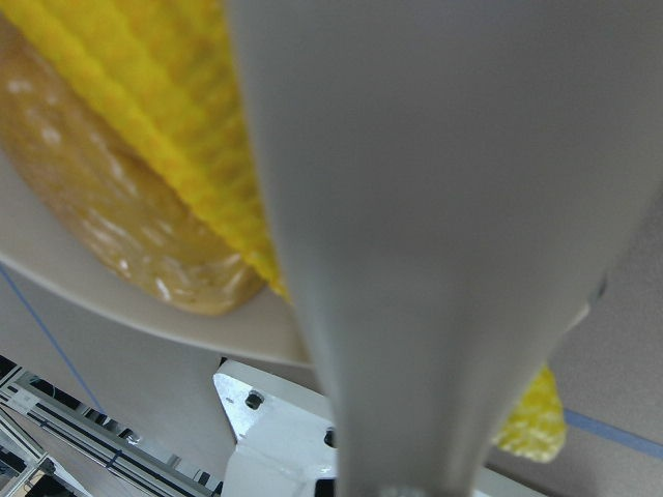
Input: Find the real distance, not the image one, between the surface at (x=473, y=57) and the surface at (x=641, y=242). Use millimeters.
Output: 93 mm
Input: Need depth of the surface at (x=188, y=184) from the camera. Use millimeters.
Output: 101 mm
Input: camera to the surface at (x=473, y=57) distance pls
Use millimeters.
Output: 90 mm
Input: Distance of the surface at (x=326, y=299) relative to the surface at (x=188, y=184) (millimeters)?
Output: 40 mm
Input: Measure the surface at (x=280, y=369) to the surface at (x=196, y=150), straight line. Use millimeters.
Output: 240 mm
